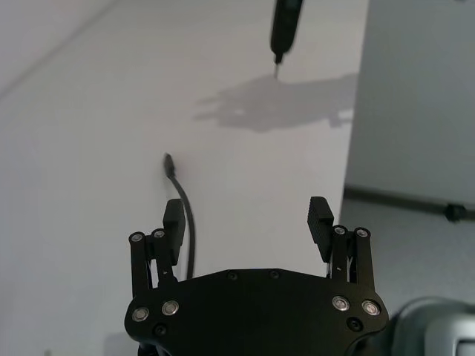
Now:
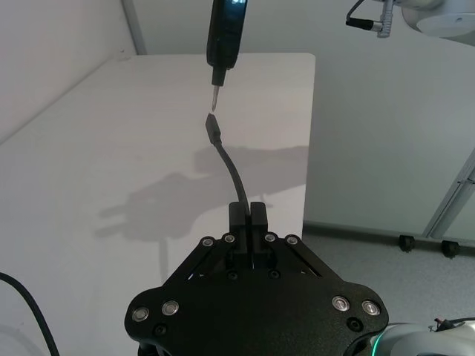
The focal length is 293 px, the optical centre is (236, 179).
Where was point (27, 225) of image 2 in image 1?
[24, 181]
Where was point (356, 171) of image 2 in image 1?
[404, 131]
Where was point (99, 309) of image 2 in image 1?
[90, 284]
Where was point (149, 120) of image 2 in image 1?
[166, 66]
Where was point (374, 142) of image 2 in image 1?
[430, 96]
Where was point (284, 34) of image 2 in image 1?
out of view
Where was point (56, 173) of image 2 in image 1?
[61, 124]
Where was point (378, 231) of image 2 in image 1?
[423, 198]
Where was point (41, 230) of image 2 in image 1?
[38, 188]
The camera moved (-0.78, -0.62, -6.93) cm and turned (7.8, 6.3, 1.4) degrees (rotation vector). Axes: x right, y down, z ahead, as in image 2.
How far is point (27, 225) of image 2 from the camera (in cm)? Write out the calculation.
Same point in image 1: (24, 181)
Lens distortion: small
Without the rotation = (24, 181) rotated by (-7.8, -6.3, -1.4) degrees = (-32, 229)
Shift in x = -32 - 27 = -59 px
Pixels from centre = -32 - 236 = -268 px
Depth = (focal length × move right - pixels from centre × move ahead) / shift = (293 × (-0.78) - (-268) × (-6.93)) / (-59) = (-228.54 - 1857.24) / (-59) = -2085.78 / (-59) = 35.4 cm
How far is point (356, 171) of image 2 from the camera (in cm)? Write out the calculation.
Same point in image 1: (404, 131)
Lens distortion: small
Without the rotation = (404, 131) rotated by (-7.8, -6.3, -1.4) degrees = (361, 169)
Shift in x = 361 - 356 = 5 px, too small to triangulate
Estimated depth ≈ 105.8 cm
